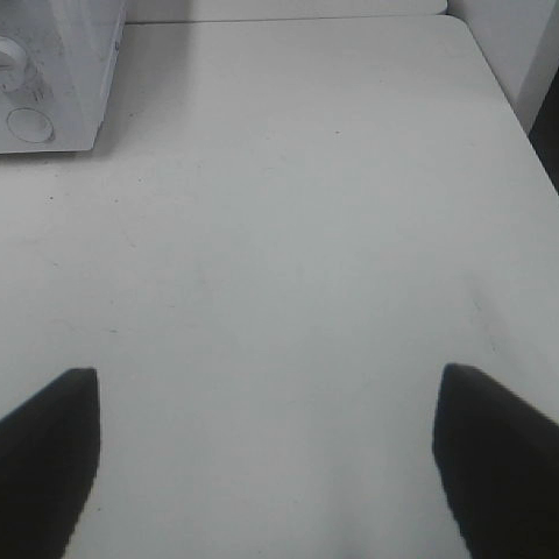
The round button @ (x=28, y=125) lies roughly 17.6 in from the fingertips.
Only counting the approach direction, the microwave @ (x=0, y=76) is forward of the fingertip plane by 14.2 in.
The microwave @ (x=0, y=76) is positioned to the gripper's left.
